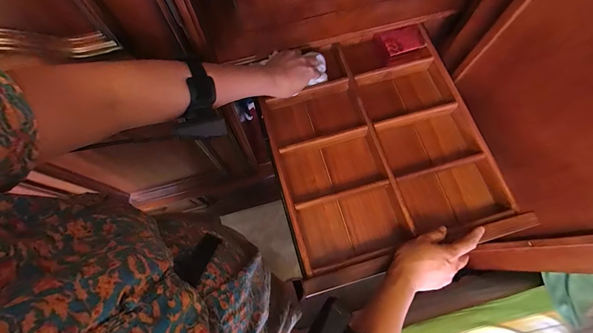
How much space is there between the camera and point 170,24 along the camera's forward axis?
42.0 centimetres

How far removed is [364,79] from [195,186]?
683mm

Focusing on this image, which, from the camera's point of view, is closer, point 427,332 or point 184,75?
point 184,75

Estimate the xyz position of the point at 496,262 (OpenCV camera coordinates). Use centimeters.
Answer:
(47.3, 22.7, 66.2)

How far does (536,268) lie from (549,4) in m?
0.496

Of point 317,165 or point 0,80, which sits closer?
point 0,80

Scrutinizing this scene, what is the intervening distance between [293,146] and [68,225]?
0.345 meters

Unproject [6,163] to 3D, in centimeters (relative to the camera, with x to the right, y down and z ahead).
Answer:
(-23.0, -0.3, 22.2)

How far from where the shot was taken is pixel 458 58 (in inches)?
22.54

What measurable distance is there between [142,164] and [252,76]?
0.543 meters

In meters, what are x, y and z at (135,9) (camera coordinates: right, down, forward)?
(-0.220, -0.216, 0.384)

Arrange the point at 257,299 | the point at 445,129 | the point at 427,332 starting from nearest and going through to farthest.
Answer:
the point at 257,299
the point at 445,129
the point at 427,332

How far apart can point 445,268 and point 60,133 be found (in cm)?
51.0

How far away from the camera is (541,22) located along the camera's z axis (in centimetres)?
40.9

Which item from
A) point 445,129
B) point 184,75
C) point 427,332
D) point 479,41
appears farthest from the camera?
point 427,332

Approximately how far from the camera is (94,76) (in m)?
0.296

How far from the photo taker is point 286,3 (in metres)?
0.587

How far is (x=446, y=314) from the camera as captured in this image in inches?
29.98

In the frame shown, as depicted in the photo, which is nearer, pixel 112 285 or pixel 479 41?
pixel 112 285

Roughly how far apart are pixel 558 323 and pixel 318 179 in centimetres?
71.4

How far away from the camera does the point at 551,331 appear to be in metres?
0.679

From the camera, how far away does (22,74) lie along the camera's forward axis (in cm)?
26.5

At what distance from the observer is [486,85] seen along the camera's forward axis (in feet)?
1.753
